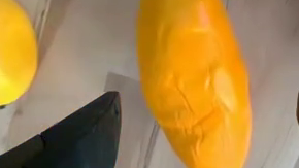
Between the surface at <96, 164> and the surface at <124, 126>, which is further from where the shot was taken?
Answer: surface at <124, 126>
From where this photo was taken, how far away is the surface at <231, 158>, in metres? Digits only.
Answer: 0.155
Does the surface at <235, 44> appear deeper in the image than the surface at <94, 104>?
Answer: Yep
Can you tell how far the surface at <218, 23> is from the camera, in metres? Digits only.
Answer: 0.143
Taking 0.3 m as the threshold, is the surface at <56, 27> beyond it from the camera?
Answer: Nope
If I drew a straight line from the surface at <235, 44> to the surface at <124, 126>, how long would it be, in metres? Digits only.
Answer: 0.096
